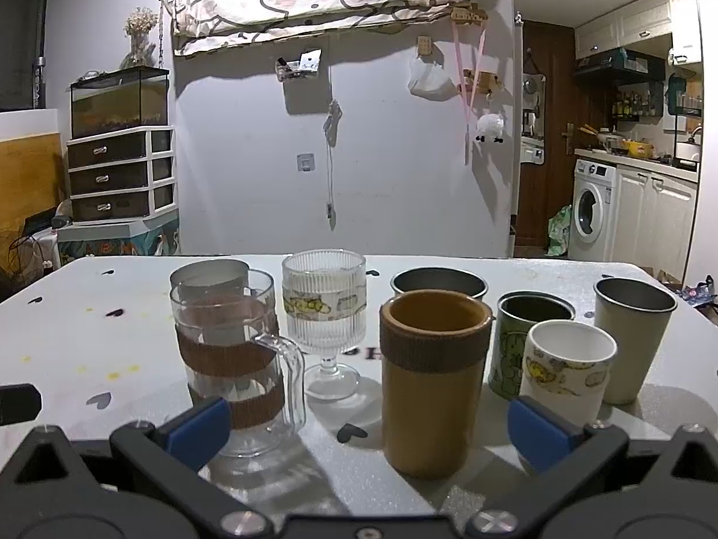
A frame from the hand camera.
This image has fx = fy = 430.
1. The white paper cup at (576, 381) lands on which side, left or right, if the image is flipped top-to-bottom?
right
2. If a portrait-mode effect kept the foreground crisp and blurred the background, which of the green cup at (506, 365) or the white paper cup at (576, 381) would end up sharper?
the white paper cup
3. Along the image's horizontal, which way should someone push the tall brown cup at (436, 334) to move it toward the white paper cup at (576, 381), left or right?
right
